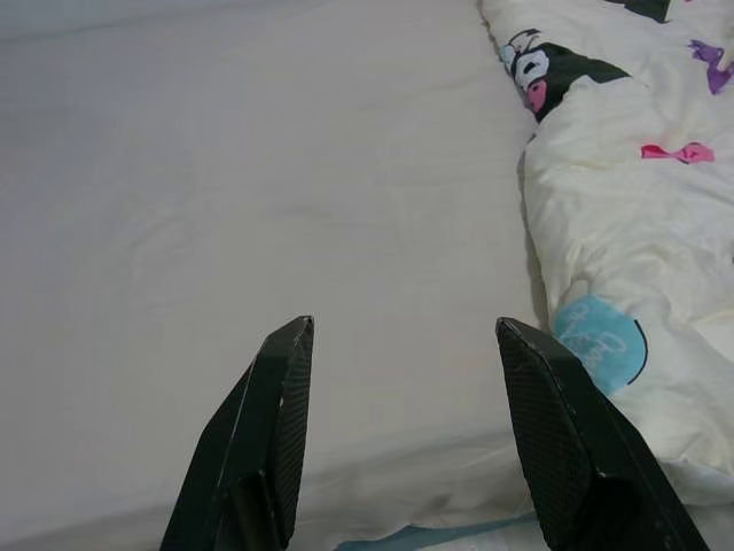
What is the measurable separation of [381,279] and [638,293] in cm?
21.1

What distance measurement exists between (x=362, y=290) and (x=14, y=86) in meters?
0.75

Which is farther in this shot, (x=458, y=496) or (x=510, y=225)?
(x=510, y=225)

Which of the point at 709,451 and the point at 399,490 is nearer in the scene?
the point at 709,451

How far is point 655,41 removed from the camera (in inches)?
26.02

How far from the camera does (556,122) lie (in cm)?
51.5

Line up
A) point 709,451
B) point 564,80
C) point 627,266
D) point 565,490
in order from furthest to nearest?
1. point 564,80
2. point 627,266
3. point 709,451
4. point 565,490

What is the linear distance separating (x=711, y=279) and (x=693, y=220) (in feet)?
0.21

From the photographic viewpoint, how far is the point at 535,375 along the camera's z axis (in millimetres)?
87

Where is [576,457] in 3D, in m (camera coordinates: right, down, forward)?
(0.031, 0.028, 0.070)

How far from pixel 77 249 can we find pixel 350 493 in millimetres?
376

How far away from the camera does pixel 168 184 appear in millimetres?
543

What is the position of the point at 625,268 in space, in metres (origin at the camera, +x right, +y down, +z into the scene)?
(0.193, -0.001, 0.356)

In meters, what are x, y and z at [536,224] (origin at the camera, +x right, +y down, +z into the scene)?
(0.157, -0.044, 0.450)

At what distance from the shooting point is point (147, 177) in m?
0.56

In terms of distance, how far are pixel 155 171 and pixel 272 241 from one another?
0.674 ft

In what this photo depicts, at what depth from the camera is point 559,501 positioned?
3.02 inches

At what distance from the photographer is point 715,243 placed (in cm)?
38.1

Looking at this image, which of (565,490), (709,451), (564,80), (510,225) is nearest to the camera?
(565,490)

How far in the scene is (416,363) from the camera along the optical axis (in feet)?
1.26

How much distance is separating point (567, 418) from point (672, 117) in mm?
584

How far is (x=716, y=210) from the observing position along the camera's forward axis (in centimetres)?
40.5
